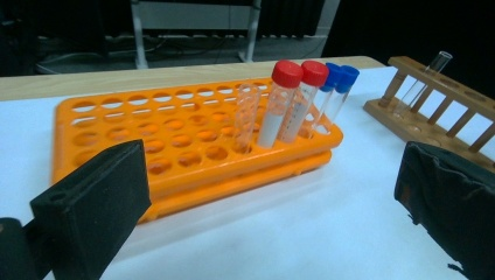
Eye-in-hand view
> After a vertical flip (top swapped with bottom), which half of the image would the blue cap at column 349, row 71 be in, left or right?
right
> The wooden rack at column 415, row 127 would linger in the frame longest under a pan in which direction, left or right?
right
